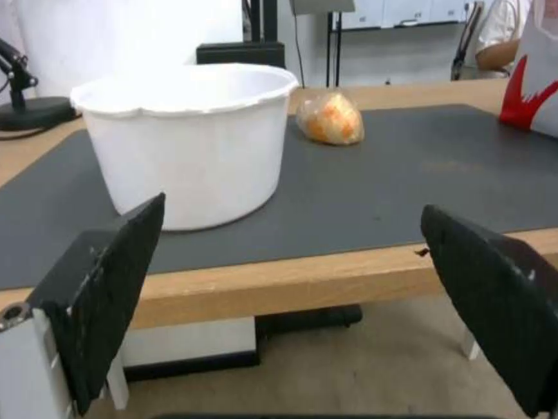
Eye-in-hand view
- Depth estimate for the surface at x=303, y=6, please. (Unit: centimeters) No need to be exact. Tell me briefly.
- Measured from the camera, the surface at x=303, y=6 is 197 cm away.
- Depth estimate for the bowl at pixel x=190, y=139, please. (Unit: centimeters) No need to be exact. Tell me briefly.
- Measured from the camera, the bowl at pixel x=190, y=139 is 27 cm away.
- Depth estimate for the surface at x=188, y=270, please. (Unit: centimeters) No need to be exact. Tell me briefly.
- Measured from the camera, the surface at x=188, y=270 is 27 cm away.
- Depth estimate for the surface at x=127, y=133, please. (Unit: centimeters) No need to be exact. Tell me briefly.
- Measured from the camera, the surface at x=127, y=133 is 26 cm away.
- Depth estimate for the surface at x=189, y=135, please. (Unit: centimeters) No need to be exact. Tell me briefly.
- Measured from the camera, the surface at x=189, y=135 is 26 cm away.
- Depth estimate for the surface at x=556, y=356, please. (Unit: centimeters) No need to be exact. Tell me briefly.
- Measured from the camera, the surface at x=556, y=356 is 7 cm away.
